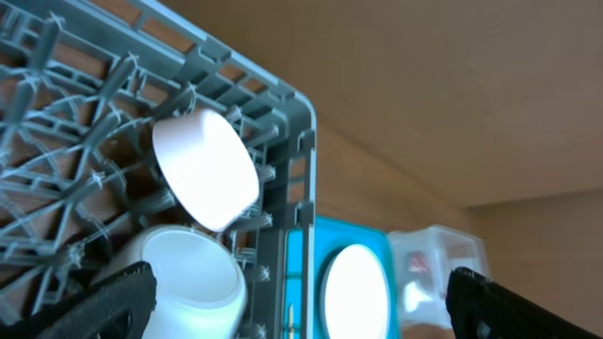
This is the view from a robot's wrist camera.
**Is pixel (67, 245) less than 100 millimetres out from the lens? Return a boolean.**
false

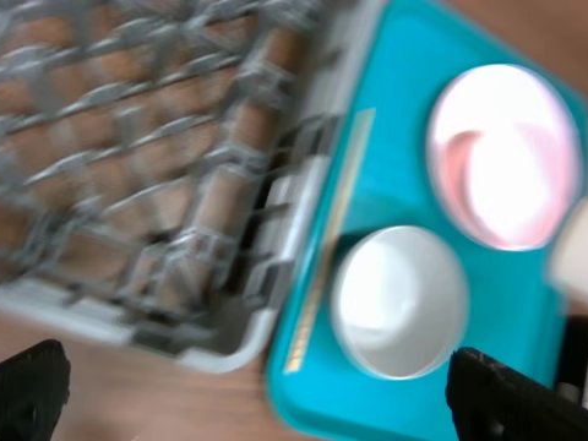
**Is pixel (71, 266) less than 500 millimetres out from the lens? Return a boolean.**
true

